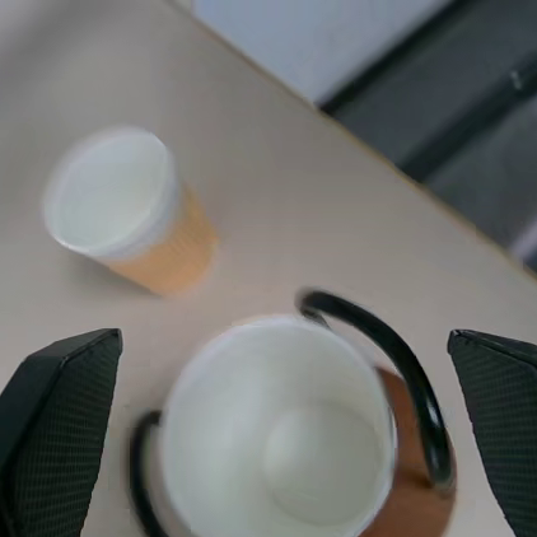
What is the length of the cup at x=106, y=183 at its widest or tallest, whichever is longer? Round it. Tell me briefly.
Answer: About 0.10 m, I think.
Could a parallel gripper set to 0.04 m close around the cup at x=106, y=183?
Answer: No
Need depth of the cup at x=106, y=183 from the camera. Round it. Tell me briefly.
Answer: Around 0.27 m.
